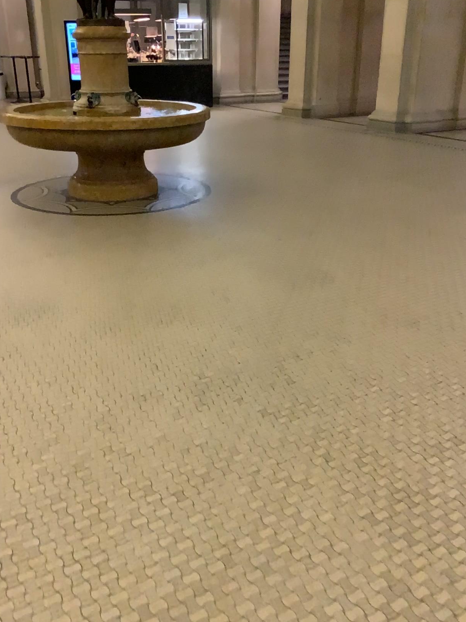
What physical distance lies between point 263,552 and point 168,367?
1.17 meters

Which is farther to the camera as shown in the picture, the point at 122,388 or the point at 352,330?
the point at 352,330

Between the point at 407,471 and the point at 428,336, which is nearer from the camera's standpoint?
the point at 407,471

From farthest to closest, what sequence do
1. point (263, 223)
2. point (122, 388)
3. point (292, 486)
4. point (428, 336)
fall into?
point (263, 223) → point (428, 336) → point (122, 388) → point (292, 486)

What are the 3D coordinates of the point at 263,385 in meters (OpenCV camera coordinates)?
(0.13, 0.32, 2.64)

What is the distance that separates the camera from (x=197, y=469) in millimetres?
2115

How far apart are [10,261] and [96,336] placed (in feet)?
4.75

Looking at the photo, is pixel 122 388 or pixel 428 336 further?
pixel 428 336

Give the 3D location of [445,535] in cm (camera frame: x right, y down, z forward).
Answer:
(64, 67, 183)

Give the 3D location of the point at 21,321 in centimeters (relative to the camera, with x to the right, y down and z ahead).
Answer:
(-112, 6, 324)

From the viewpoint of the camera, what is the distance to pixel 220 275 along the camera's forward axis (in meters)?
3.90

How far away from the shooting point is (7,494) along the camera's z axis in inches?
78.1

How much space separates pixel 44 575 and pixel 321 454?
3.30 feet

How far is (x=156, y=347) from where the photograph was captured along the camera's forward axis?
117 inches

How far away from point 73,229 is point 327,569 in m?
3.74

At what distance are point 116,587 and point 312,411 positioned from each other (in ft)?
3.56

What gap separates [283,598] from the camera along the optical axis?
63.7 inches

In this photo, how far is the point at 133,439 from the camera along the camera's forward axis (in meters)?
2.27

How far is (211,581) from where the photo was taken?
5.47 feet

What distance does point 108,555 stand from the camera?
1749 millimetres

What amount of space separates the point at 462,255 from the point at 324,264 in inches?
38.8

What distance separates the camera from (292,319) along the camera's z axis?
129 inches

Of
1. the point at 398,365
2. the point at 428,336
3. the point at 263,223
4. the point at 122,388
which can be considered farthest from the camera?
the point at 263,223
